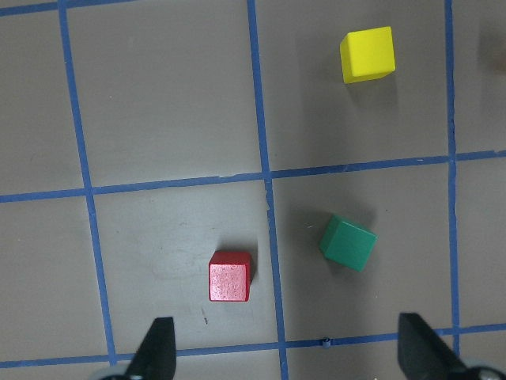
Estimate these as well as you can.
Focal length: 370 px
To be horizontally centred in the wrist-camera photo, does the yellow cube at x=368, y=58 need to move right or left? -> Left.
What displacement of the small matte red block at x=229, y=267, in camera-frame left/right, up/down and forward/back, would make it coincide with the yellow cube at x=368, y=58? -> Right 6.3 inches; up 9.5 inches; back 1.3 inches.
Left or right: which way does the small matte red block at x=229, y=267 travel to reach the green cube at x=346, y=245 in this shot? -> Right.
